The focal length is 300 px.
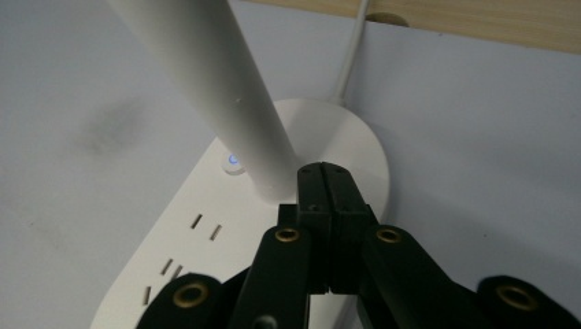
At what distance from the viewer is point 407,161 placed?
0.164m

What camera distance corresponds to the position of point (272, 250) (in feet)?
0.208

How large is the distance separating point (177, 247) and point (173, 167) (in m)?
0.076

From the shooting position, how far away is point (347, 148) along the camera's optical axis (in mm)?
144

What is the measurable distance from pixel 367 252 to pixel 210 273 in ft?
0.286

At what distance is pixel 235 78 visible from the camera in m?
0.077

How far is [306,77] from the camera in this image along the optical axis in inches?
8.29

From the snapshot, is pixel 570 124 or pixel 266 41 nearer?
pixel 570 124

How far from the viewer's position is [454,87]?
177 millimetres

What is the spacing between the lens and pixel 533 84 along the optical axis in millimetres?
165

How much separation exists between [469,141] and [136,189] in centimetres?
20.7

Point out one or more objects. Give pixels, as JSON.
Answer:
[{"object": "glowing button", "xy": [235, 161]}]

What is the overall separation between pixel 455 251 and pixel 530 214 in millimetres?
39

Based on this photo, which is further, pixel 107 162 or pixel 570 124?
pixel 107 162

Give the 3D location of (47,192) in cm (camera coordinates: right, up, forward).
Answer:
(-18.1, -2.1, 22.1)

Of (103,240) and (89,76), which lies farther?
(89,76)

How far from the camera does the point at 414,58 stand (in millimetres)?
195

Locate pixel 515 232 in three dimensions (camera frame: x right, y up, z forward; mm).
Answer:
(104, -31, 136)
